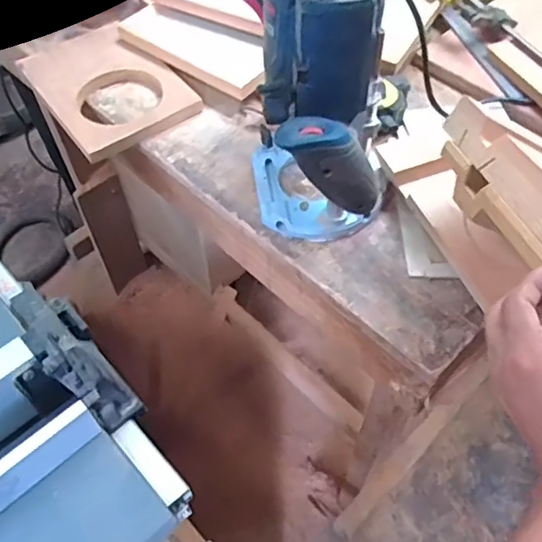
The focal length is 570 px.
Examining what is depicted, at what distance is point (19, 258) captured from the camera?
166.0 cm

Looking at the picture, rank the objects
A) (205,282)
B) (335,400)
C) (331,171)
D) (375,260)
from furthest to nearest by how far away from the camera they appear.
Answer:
(205,282), (335,400), (375,260), (331,171)

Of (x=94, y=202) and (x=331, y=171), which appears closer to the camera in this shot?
(x=331, y=171)

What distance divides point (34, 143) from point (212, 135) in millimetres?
1183

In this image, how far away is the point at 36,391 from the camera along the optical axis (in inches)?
19.45

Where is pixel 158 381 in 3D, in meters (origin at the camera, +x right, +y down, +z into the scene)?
(-0.318, 0.314, 1.625)

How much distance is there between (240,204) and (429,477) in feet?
2.963

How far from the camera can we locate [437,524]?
4.127 ft

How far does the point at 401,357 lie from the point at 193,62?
0.520 metres

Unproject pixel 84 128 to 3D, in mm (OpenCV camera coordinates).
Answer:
(-241, -184, 743)

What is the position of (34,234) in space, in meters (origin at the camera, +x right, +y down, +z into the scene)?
(-0.697, -0.108, 1.693)

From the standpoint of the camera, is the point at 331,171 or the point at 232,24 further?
the point at 232,24

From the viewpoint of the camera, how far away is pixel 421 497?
1.280 meters

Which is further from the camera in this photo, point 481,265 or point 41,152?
point 41,152

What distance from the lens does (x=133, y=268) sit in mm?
1550

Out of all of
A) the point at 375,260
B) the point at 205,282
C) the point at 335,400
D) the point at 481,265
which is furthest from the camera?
the point at 205,282

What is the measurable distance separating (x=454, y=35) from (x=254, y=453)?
44.41 inches

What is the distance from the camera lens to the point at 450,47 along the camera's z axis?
2.777 feet

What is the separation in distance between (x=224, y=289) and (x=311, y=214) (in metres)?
0.691

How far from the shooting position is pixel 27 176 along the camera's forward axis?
190.7 cm

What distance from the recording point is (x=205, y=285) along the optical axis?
133.9 cm

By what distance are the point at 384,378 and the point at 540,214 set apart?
0.273m

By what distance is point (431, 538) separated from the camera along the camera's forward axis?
1240 millimetres
